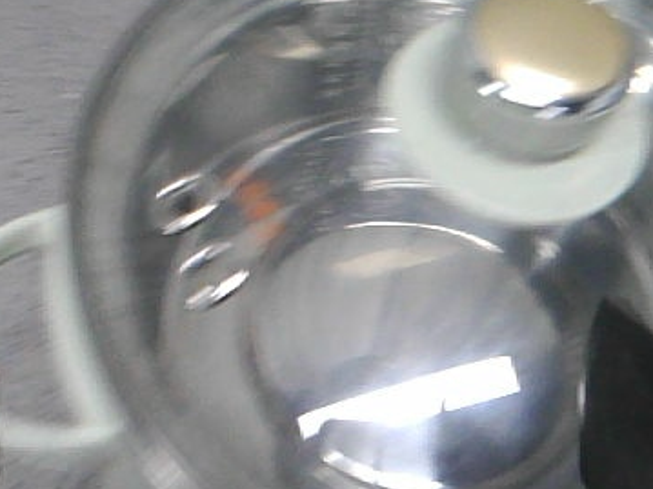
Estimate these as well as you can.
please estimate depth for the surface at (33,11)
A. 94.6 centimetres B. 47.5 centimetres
B
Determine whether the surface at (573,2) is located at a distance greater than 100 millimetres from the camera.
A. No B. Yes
B
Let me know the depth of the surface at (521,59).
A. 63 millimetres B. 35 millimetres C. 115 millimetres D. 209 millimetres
D
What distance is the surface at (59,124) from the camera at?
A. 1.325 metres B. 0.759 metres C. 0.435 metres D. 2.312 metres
C
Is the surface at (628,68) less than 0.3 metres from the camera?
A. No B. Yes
B
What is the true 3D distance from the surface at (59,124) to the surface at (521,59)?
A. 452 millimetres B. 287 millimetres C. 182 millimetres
B
